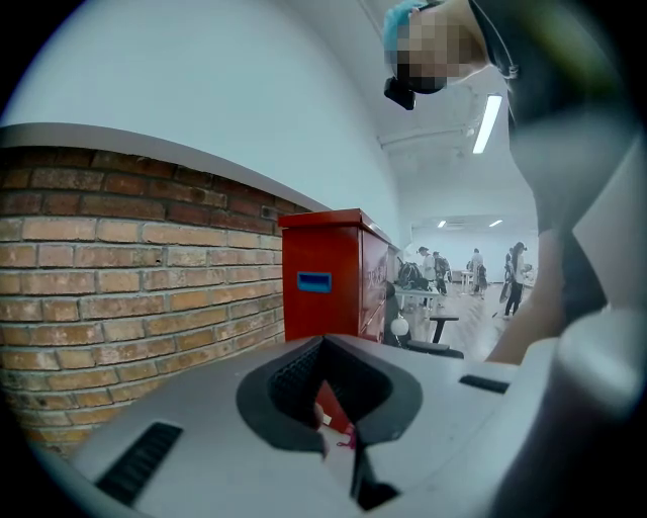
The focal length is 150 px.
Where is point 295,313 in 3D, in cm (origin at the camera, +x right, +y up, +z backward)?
(-5.8, -11.8, -31.7)

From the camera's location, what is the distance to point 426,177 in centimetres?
246.8

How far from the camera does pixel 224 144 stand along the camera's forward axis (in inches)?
10.79

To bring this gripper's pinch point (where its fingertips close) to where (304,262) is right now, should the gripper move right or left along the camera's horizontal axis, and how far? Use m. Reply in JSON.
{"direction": "left", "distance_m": 0.044}

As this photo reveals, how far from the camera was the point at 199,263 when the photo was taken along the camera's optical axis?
0.363 m

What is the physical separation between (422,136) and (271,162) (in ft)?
6.739

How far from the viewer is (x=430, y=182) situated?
96.04 inches

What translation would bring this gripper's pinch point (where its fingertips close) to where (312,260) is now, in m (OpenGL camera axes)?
(-0.027, 0.050, -0.184)

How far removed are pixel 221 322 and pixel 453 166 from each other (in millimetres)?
3579

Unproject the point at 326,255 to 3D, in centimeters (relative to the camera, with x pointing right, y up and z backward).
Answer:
(0.6, 0.6, -28.1)

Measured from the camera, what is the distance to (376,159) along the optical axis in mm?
1423

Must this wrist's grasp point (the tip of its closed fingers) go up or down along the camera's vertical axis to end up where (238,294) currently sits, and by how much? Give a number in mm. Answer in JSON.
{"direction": "down", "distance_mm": 66}

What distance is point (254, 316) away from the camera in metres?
0.506

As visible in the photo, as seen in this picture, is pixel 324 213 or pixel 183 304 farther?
pixel 183 304

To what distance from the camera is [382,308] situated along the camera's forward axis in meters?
0.455

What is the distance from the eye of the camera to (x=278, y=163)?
0.413 meters

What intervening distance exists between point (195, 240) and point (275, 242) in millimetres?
292

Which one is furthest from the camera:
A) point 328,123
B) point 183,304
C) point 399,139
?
point 399,139

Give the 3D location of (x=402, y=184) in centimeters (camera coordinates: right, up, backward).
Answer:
(165.0, 152.7, -275.0)

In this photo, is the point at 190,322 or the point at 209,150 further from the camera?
the point at 190,322

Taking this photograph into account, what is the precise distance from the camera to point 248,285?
0.492 meters

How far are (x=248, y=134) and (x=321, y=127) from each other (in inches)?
17.17

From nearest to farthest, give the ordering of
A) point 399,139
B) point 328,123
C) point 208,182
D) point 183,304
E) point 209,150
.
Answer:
point 209,150, point 183,304, point 208,182, point 328,123, point 399,139

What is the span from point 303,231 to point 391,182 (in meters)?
2.507

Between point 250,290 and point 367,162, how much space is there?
1309 mm

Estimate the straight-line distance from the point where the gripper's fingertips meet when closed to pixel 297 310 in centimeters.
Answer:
22.1

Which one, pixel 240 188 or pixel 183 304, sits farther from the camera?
pixel 240 188
